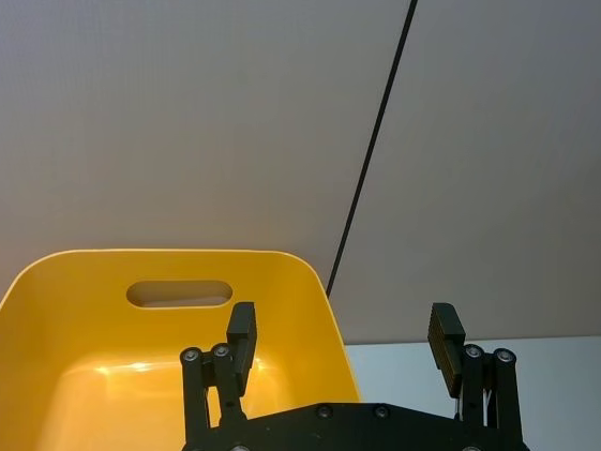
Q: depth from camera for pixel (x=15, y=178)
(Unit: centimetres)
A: 26.6 cm
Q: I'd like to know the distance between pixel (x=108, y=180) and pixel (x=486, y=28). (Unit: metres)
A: 0.252 m
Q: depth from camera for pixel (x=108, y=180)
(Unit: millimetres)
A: 275 mm
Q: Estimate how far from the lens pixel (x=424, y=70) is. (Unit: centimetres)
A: 25.6 cm
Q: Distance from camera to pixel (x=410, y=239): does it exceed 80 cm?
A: no
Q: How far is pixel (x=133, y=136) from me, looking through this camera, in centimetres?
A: 26.0 cm
